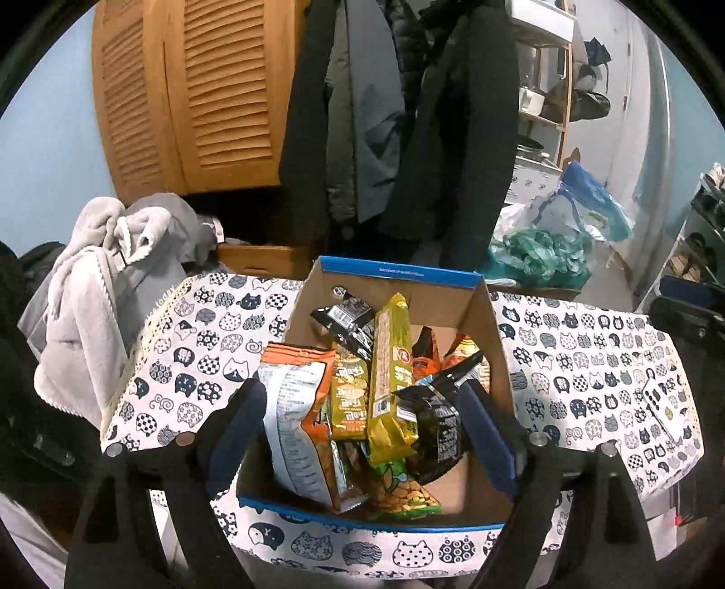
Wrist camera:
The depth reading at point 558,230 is 21.9 in.
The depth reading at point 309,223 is 25.3 in.
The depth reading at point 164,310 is 16.1 in.
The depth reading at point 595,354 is 15.1 in.
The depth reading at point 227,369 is 14.7 in.
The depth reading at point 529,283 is 22.4 in.
